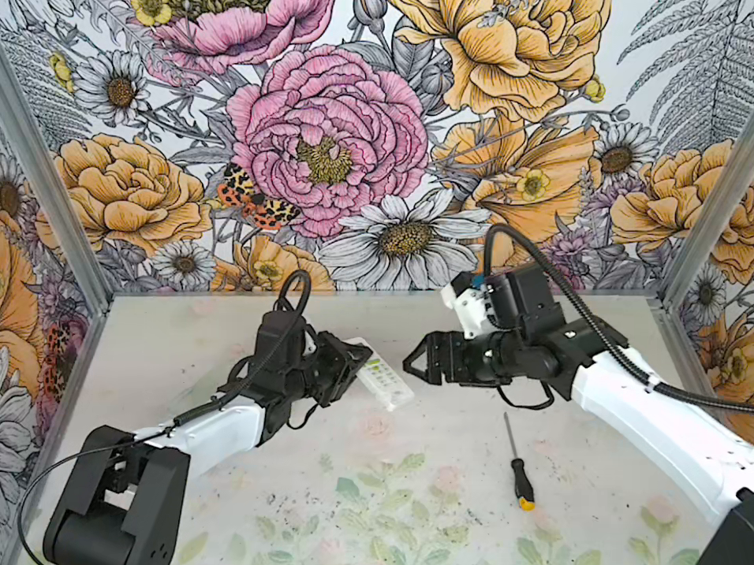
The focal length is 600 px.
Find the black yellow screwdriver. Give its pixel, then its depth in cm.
(524, 493), 94.0 cm
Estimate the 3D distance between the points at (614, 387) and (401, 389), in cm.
38.2
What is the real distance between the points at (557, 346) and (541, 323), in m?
0.06
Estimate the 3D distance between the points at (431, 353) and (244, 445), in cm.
25.2
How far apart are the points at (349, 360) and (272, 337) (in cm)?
13.7
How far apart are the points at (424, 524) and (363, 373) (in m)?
0.26
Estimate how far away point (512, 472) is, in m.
0.98
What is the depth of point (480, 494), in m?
0.96
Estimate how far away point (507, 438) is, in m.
1.02
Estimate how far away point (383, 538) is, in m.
0.91
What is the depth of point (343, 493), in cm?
96.3
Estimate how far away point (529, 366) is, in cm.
62.8
